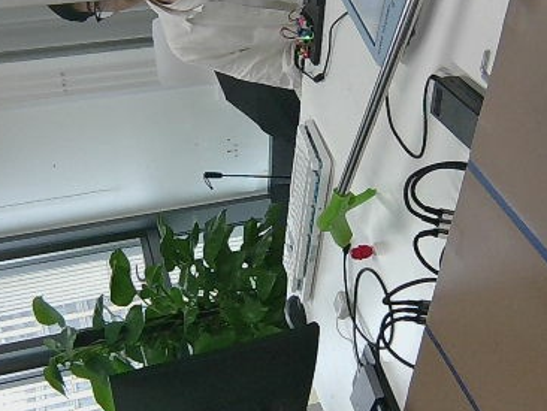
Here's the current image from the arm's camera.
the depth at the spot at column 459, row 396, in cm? Roughly 77.3 centimeters from the viewpoint.
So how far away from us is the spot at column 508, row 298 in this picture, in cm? Somewhere near 64.4 centimeters.
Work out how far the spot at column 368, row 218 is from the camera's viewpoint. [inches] 45.1 inches.
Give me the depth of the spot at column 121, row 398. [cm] Depth: 99.6 centimeters.
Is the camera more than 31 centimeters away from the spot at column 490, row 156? Yes
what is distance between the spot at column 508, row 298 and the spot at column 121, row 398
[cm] I get 59.1 centimeters.
